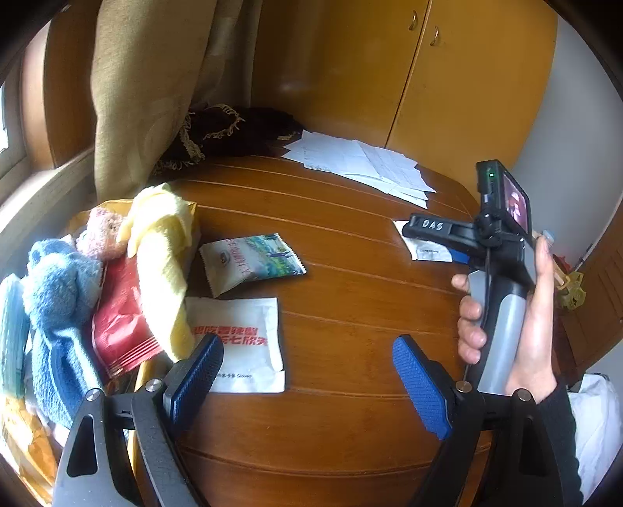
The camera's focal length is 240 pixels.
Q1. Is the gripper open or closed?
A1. The gripper is open.

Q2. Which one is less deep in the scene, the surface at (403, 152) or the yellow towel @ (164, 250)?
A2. the yellow towel @ (164, 250)

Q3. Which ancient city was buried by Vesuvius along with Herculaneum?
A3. Pompeii

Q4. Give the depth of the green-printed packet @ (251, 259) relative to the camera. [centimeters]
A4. 21.2 cm

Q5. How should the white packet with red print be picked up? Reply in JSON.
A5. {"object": "white packet with red print", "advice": "Pinch it gently by an edge and avoid squeezing or tearing it."}

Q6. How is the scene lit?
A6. Daylight from the left

